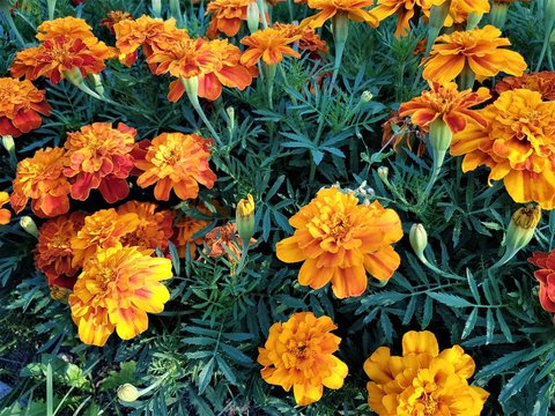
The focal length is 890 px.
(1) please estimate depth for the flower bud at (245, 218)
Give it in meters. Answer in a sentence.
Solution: In camera coordinates, the flower bud at (245, 218) has a depth of 0.427 meters.
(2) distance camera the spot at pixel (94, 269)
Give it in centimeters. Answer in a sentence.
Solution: The spot at pixel (94, 269) has a depth from the camera of 44.0 centimeters.
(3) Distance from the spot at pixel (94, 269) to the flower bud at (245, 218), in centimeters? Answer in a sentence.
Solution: The distance separating the flower bud at (245, 218) and the spot at pixel (94, 269) is roughly 8.1 centimeters.
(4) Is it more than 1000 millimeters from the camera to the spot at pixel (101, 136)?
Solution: No.
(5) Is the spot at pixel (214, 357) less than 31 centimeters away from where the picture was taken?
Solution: No.
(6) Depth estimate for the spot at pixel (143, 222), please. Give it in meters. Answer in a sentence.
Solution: From where the picture was taken, the spot at pixel (143, 222) is about 0.497 meters away.
